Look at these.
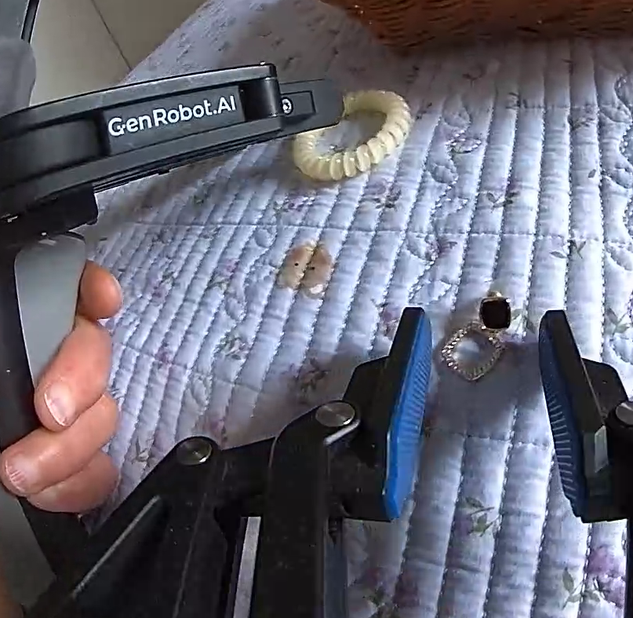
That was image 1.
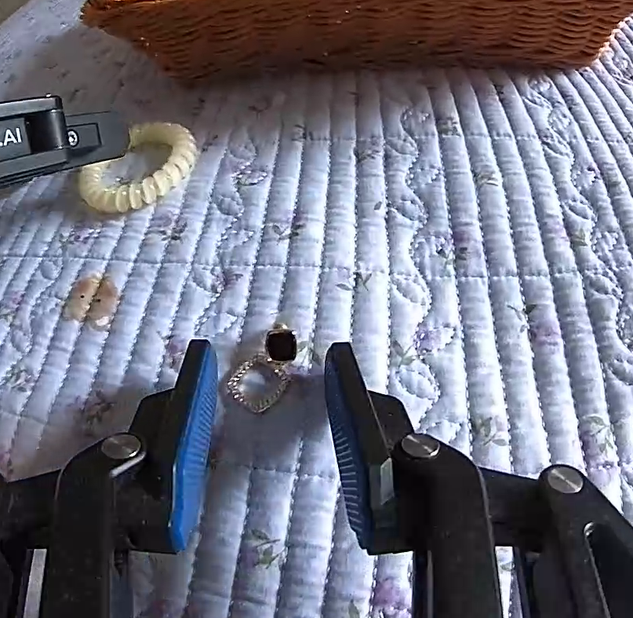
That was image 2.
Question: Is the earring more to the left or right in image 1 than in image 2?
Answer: Right

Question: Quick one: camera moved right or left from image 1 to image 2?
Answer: Right

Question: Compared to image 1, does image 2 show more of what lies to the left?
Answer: No

